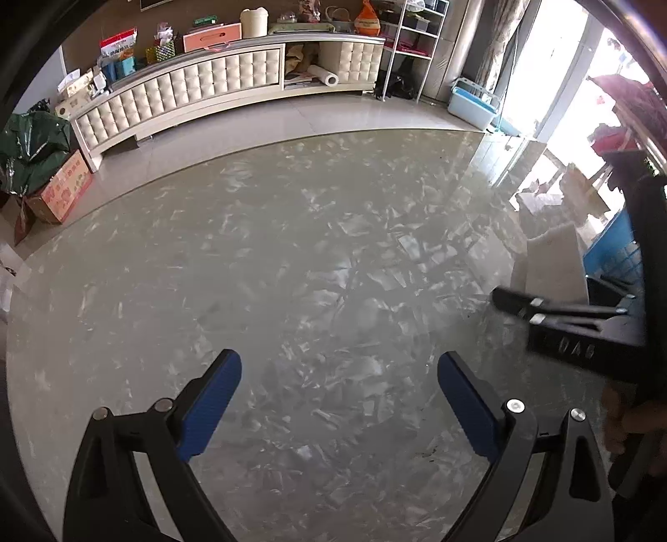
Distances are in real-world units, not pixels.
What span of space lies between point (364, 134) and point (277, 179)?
4.81 inches

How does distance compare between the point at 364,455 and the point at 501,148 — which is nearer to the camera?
the point at 364,455

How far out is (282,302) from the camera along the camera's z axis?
149 millimetres

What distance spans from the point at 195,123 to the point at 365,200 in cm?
123.9

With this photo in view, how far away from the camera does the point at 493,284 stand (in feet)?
0.56

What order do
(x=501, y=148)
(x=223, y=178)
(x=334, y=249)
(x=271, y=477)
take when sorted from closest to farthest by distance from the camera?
(x=271, y=477) < (x=334, y=249) < (x=223, y=178) < (x=501, y=148)

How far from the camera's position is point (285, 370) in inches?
5.13

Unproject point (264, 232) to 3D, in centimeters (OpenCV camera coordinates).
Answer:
(-5.0, -3.3, 17.1)

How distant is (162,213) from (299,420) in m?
0.19

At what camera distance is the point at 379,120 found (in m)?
1.09

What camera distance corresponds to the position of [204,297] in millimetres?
144

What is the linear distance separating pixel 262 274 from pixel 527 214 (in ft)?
0.94

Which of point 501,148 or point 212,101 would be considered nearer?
point 501,148

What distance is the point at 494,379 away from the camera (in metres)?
0.14

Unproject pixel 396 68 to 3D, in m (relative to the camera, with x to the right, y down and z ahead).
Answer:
(0.399, -1.414, 1.237)

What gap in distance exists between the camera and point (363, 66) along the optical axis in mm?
1045

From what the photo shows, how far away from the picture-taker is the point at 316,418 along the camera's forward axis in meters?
0.12
